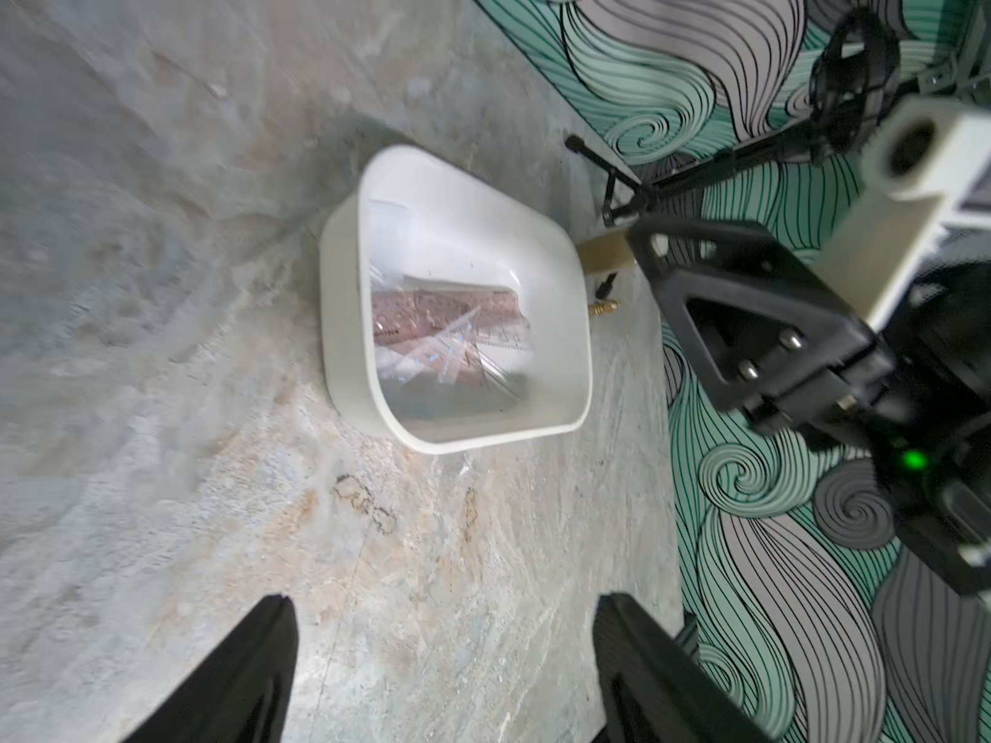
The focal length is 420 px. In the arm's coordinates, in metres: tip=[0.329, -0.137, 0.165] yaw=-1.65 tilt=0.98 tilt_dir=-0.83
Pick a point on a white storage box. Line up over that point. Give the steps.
White storage box: pixel (468, 236)
Where the gripper would land: (216, 532)
Offset right in the image: about 0.159 m
Offset up in the image: about 0.196 m
Image right, in the arm's axes = (cos(yaw), sin(yaw)) = (cos(-1.65), sin(-1.65)) = (-0.079, -0.997)
Image up, in the arm's axes = (-sin(yaw), cos(yaw)) = (0.997, -0.079)
Move = offset right * image right + offset up * image up = 0.159 * (-0.079, -0.997) + 0.196 * (0.997, -0.079) = (0.183, -0.174) m
New position = tip + move = (0.329, -0.137) + (0.183, -0.174) = (0.512, -0.311) m
Length of the move = sqrt(0.183^2 + (-0.174)^2) = 0.253 m
Lined up already (within 0.02 m)? 0.253 >= 0.02, so no
